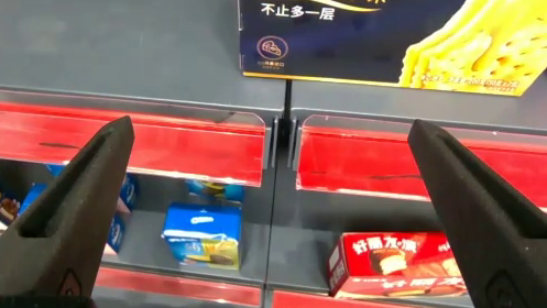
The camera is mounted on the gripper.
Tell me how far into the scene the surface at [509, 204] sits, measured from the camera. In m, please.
It's roughly 0.090 meters from the lens.
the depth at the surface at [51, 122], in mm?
About 206 millimeters.
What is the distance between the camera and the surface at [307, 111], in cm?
About 20.1 centimeters.
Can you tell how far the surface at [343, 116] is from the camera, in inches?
It's about 7.9 inches away.
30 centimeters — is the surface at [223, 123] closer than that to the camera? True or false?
true
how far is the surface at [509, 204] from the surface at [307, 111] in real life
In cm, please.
Looks like 12.2 centimeters.
